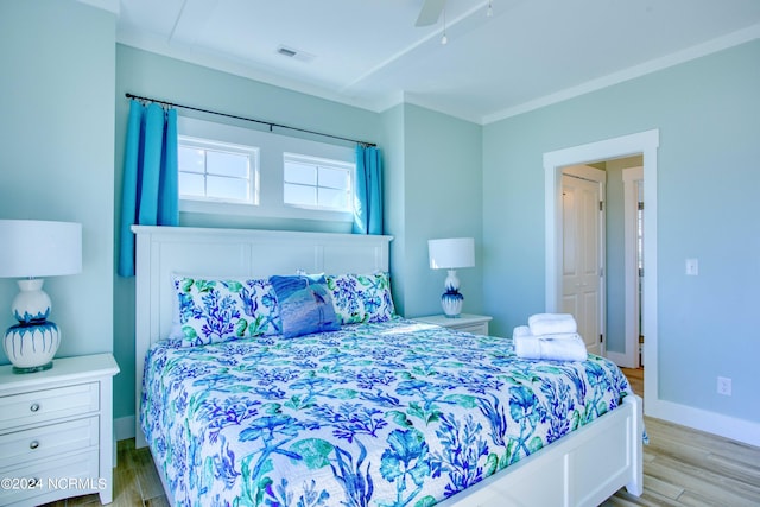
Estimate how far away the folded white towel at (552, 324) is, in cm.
197.7
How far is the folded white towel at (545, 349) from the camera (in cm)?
192.7
